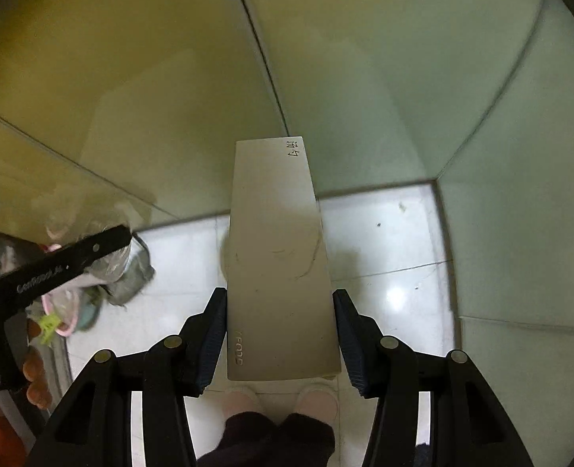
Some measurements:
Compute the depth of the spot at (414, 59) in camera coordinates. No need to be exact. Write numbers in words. Seven inches
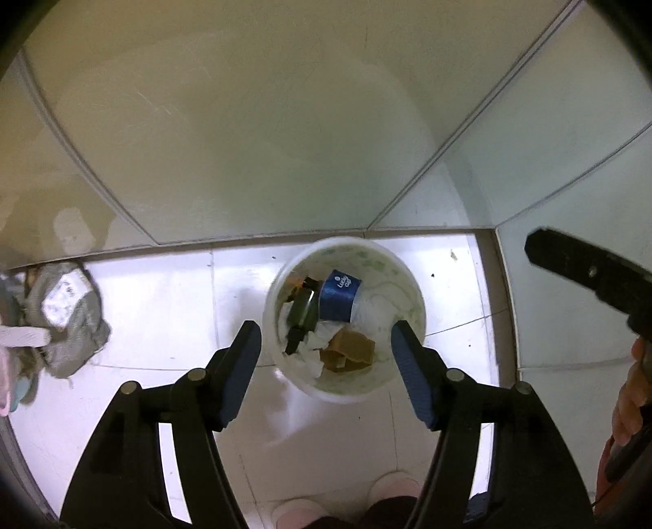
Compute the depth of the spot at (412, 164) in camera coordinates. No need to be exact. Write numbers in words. Eleven inches
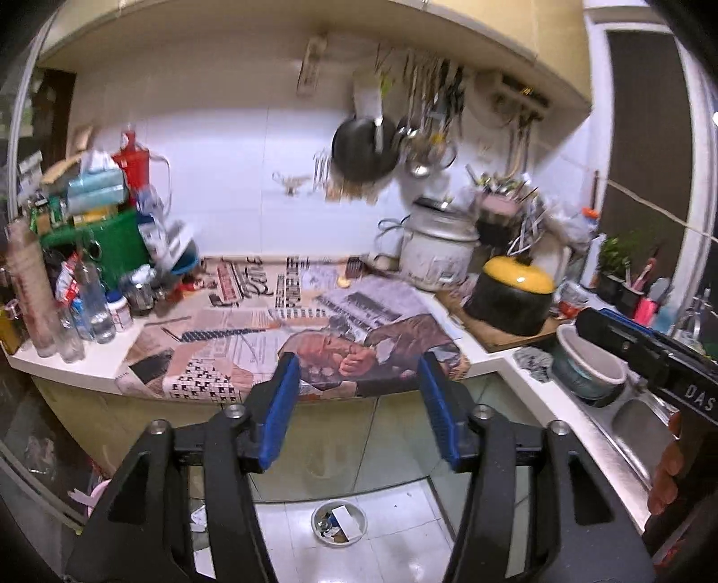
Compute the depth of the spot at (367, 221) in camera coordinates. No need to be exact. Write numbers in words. Thirty-nine inches
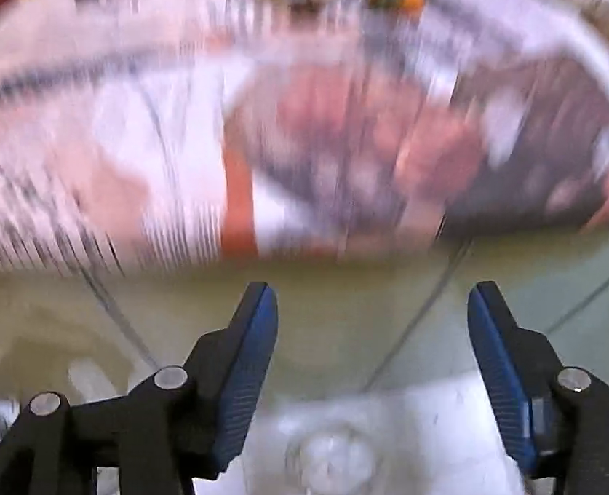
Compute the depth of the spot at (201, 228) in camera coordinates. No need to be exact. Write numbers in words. Eleven inches
